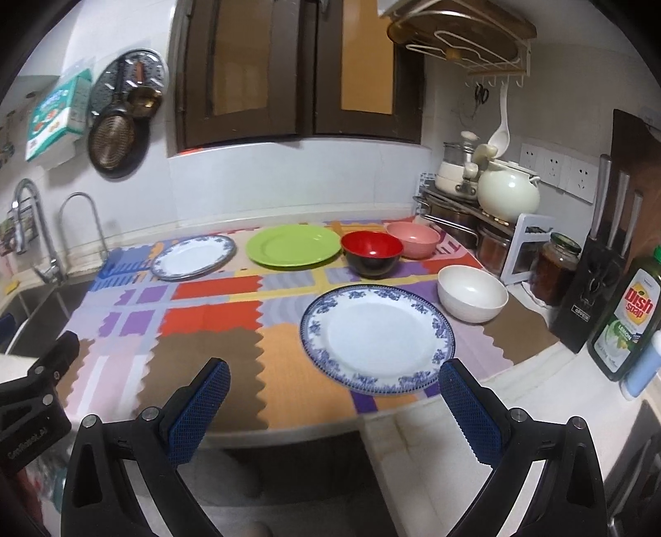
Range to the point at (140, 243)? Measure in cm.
60.1

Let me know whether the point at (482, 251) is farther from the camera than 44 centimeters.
yep

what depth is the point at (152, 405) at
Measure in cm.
23.2

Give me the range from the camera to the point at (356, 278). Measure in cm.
49.2

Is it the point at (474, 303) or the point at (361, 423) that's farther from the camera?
point at (474, 303)

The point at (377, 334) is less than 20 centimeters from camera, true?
nope

